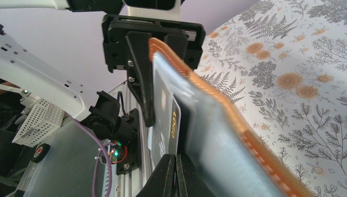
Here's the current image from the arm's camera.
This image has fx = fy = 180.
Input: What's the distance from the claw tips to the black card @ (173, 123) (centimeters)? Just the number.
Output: 2.3
